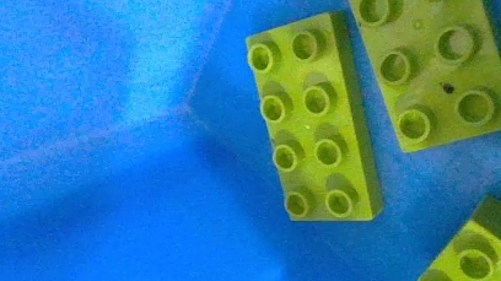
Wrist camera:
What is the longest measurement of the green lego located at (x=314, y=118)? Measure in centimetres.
Looks like 6.2 centimetres.
